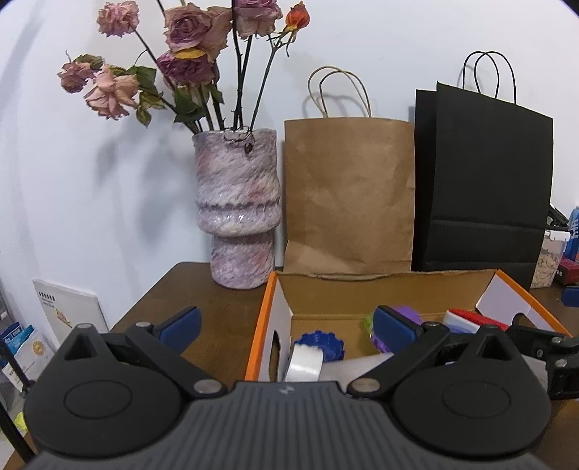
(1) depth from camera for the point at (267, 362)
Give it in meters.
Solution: about 0.201 meters
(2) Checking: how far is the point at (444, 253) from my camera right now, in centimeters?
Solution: about 35.2 centimeters
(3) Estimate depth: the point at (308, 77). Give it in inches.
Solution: about 15.4 inches
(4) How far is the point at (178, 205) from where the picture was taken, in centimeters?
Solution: about 50.2 centimeters
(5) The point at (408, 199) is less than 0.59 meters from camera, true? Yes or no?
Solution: yes
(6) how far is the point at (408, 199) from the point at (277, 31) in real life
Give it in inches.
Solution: about 14.1 inches
